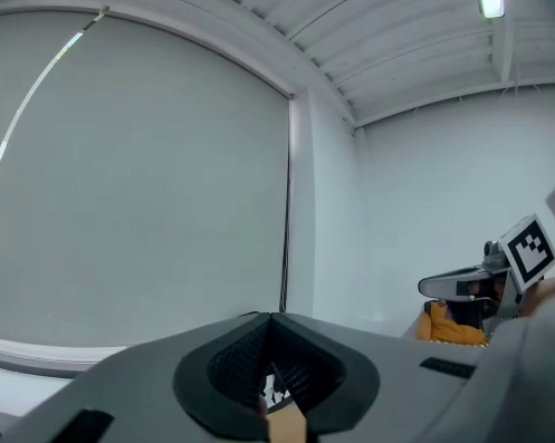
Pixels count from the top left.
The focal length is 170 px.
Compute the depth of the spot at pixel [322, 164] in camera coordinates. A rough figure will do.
~128 centimetres.
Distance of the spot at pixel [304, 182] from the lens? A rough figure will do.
~124 centimetres.
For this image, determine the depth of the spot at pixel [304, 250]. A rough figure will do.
~114 centimetres.
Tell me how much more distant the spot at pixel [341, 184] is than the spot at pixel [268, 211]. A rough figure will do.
~31 centimetres.
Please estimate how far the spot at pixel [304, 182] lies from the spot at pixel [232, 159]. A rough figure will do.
~54 centimetres.
